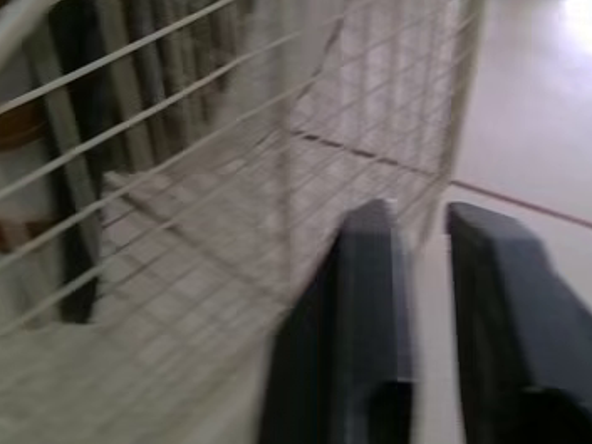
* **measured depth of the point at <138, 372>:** 23 cm
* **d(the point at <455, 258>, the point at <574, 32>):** 39 cm
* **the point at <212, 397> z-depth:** 22 cm
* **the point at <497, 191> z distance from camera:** 28 cm
